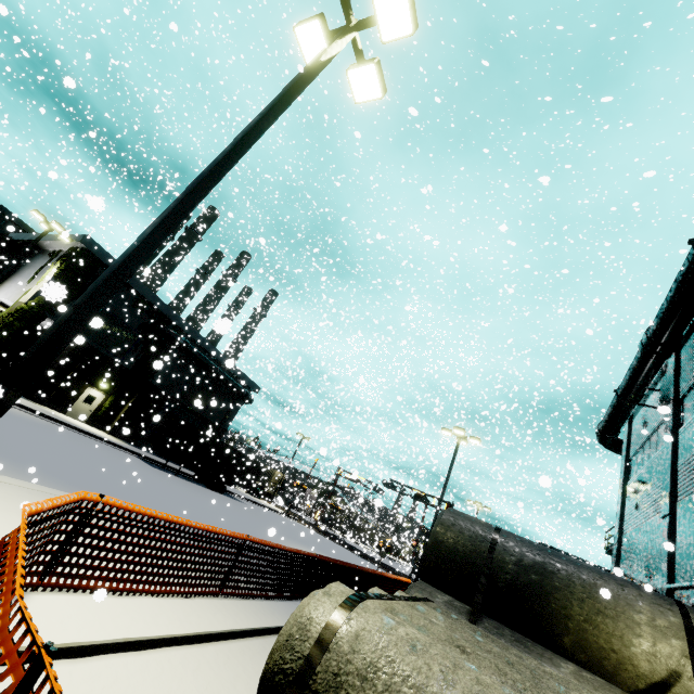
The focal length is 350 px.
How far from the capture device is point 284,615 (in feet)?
24.2

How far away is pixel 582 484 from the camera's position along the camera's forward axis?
717 cm

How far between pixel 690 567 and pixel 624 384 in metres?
8.59

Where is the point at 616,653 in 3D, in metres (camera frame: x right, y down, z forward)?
(4.60, 5.22, 5.92)

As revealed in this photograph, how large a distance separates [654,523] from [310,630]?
19153mm

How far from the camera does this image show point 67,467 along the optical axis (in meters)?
11.7

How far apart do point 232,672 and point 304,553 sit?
4282 mm

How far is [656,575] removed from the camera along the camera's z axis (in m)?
13.5

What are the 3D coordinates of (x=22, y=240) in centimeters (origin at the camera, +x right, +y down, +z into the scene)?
(-2679, -881, 2862)

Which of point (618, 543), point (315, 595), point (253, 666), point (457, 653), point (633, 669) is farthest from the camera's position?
point (618, 543)

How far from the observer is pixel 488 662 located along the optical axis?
9.57ft

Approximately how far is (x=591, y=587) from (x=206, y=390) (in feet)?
112

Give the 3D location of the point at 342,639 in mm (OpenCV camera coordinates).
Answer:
(-32, 1903, 2260)

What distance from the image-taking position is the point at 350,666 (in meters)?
2.13

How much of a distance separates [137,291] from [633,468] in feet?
116

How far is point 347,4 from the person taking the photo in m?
6.25

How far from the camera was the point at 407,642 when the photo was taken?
229cm

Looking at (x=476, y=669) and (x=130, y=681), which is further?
(x=130, y=681)

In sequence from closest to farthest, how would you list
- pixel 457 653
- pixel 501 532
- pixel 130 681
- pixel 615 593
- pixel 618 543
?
pixel 457 653 < pixel 130 681 < pixel 615 593 < pixel 501 532 < pixel 618 543

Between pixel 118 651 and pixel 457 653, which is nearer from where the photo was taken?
pixel 457 653

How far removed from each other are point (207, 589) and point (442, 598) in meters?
4.55

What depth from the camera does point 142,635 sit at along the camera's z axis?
4.18m

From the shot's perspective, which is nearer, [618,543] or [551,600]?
[551,600]
